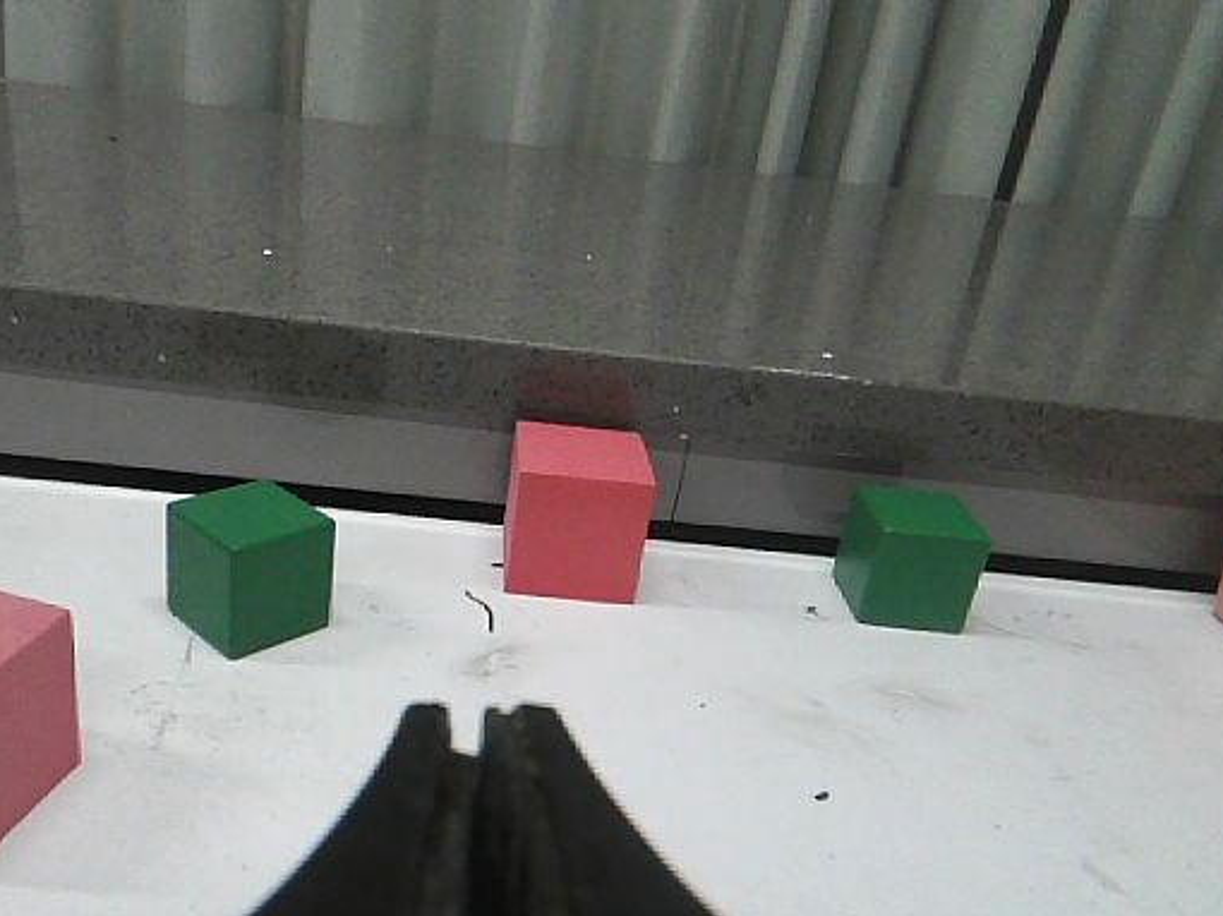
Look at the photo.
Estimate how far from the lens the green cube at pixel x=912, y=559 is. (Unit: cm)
52.4
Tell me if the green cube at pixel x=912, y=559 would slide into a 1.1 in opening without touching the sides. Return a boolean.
False
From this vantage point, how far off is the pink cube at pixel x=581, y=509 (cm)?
50.8
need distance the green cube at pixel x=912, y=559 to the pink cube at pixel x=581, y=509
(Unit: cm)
15.0
